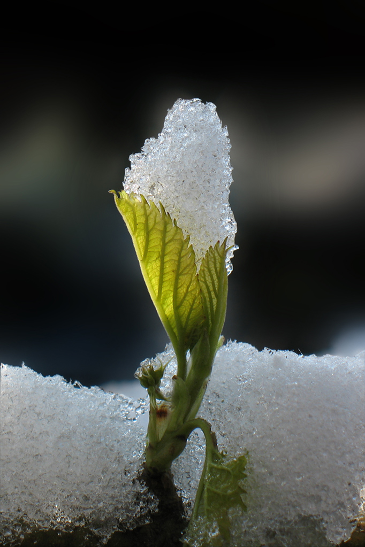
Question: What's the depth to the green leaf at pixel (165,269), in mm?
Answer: Roughly 88 millimeters

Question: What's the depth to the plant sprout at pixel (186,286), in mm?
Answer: Roughly 88 millimeters

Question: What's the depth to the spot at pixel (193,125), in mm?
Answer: Roughly 94 millimeters

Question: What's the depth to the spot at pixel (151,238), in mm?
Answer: Roughly 87 millimeters

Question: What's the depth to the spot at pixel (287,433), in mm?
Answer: Roughly 84 millimeters

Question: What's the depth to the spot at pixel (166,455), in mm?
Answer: Roughly 86 millimeters

